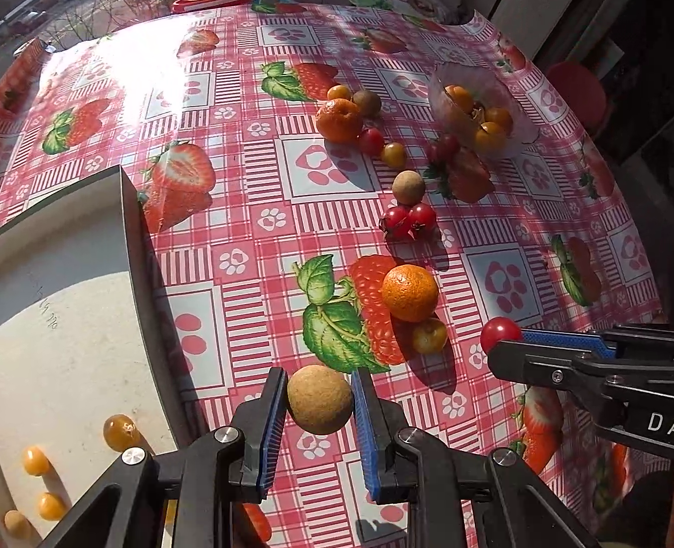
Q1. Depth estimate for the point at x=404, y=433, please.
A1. Looks like 3.0 in.

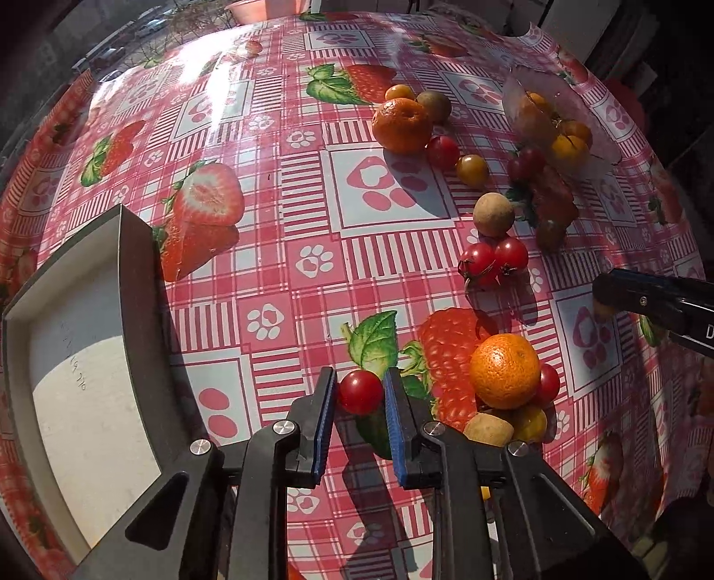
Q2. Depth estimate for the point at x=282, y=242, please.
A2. Looks like 5.6 in.

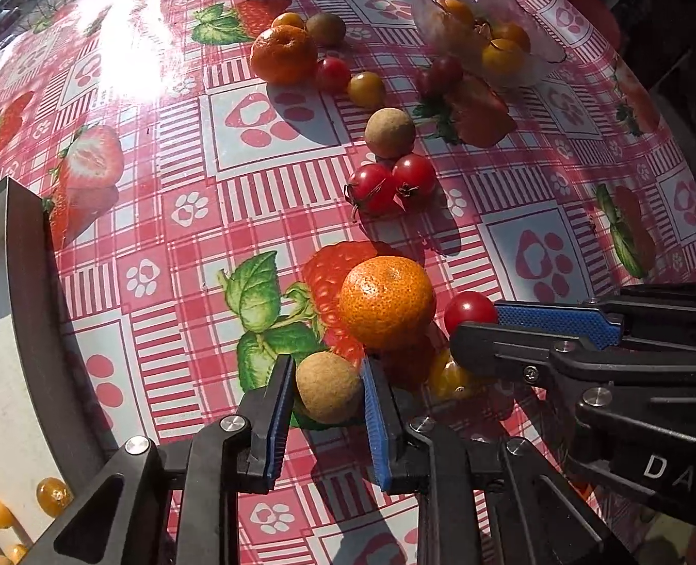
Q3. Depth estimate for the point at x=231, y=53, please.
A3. Looks like 6.4 in.

